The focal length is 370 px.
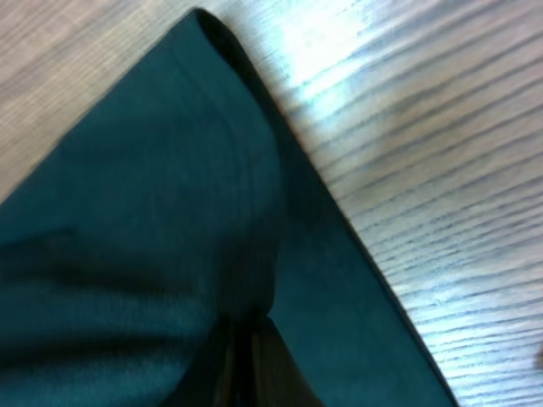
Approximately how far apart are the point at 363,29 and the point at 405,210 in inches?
3.57

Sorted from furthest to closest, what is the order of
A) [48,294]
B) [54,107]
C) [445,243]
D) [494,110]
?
[48,294]
[54,107]
[445,243]
[494,110]

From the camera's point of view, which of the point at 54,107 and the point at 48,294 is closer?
the point at 54,107

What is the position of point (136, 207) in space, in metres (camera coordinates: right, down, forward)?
(-0.083, 0.002, 0.218)

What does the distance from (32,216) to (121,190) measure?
0.251 feet

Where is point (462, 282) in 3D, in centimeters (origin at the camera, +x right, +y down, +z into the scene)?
(9.9, 4.1, 19.9)

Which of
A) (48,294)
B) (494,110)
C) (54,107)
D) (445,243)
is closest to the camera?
(494,110)

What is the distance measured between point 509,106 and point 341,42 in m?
0.080

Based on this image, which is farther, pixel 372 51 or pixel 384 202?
pixel 384 202

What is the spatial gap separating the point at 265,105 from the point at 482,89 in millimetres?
99

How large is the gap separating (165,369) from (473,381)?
0.193 m

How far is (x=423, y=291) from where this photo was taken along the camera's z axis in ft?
0.672

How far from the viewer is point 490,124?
0.573 ft

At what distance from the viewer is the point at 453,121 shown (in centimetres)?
17.8

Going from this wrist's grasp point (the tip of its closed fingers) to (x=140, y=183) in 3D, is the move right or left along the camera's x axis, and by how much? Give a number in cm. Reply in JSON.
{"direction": "left", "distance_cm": 7.0}

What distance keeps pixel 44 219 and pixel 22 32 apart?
0.387ft

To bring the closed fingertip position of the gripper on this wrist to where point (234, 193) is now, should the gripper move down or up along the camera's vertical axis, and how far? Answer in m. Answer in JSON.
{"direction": "up", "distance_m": 0.040}

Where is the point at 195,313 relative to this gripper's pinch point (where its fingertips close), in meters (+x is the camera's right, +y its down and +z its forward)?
(-0.042, 0.036, 0.138)

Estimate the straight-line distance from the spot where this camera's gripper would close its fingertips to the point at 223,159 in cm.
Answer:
12.1

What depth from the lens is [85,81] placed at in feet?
0.686

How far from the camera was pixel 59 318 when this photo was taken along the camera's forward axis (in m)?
0.254

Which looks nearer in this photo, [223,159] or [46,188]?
[223,159]

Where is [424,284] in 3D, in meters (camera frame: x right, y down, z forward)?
(0.082, 0.043, 0.204)

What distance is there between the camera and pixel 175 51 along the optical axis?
0.613 feet

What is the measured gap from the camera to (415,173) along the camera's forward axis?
18.8 cm

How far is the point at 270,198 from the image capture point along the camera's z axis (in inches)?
7.91

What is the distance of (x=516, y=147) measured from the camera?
0.175m
